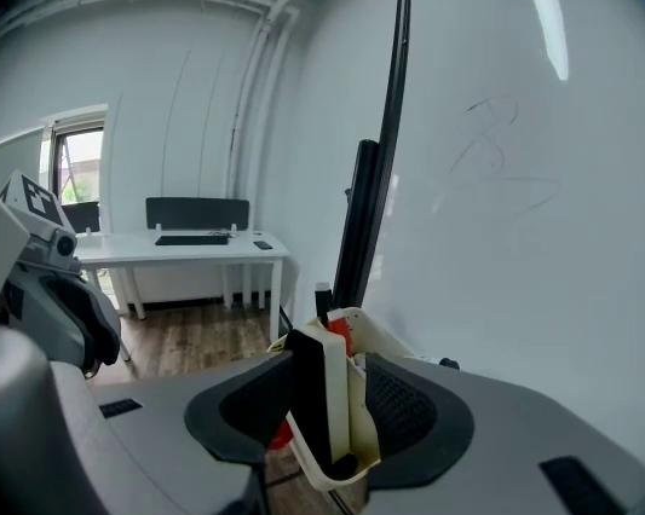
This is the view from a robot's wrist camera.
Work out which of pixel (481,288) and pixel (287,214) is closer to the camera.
pixel (481,288)

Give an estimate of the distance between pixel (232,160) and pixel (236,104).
458 millimetres

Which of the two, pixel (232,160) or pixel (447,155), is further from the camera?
pixel (232,160)

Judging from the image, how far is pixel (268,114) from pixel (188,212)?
988 millimetres

